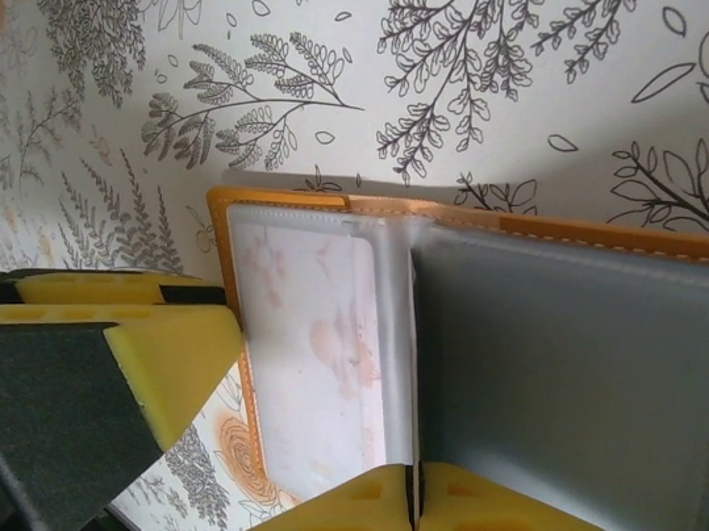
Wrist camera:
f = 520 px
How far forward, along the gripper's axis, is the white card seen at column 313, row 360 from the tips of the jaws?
~0.049m.
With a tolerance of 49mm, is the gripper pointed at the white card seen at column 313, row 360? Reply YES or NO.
YES.
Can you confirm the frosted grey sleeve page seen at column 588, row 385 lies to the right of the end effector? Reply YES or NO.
YES.
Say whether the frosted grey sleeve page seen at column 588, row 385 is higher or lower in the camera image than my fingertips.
Higher.
